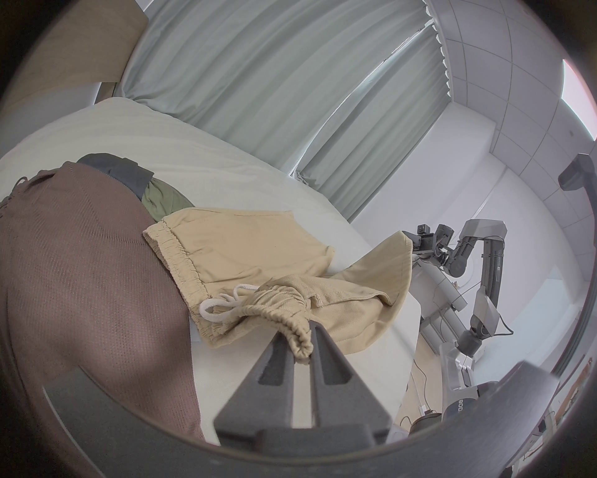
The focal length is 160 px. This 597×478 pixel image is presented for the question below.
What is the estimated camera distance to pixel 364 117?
1213 millimetres

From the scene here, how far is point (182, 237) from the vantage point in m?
0.18

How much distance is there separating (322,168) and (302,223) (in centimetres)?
112.4

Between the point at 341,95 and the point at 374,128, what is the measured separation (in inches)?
21.87

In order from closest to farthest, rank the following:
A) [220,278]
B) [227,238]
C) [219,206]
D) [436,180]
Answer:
[220,278] < [227,238] < [219,206] < [436,180]

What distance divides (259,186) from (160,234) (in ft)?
1.72

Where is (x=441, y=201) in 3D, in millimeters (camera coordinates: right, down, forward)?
(2006, -520, 1763)

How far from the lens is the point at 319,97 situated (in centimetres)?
97.8

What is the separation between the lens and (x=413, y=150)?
1859mm

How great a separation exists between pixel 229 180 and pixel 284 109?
0.89 meters

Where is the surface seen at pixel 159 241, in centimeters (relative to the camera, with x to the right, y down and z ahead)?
(-16.4, 0.4, 15.3)

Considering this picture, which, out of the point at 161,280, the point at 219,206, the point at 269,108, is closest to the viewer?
the point at 161,280

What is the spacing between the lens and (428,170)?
178.8 cm

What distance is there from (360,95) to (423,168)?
58.40 inches

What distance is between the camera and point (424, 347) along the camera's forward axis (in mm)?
1557

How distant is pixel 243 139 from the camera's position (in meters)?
1.02

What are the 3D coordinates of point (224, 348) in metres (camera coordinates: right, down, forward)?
(-0.083, 0.122, 0.149)

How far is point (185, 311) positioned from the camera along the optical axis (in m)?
0.14

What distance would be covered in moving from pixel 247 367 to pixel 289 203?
25.81 inches

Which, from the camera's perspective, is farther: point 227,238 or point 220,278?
point 227,238

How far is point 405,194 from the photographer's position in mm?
1974

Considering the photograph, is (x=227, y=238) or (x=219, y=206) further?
(x=219, y=206)

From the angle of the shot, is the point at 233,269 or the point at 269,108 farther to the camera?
the point at 269,108
